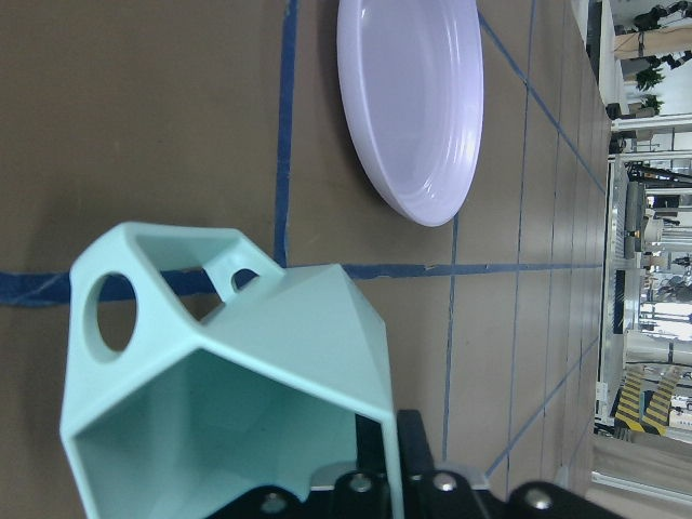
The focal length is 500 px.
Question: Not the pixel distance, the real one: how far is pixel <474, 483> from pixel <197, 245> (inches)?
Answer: 4.7 inches

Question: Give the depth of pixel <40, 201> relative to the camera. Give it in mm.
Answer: Its depth is about 148 millimeters.

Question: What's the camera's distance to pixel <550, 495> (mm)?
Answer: That's 104 millimeters.

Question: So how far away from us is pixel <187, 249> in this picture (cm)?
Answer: Its depth is about 17.7 centimeters.

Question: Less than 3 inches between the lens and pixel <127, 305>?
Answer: no

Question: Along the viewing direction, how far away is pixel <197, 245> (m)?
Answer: That's 0.181 meters.

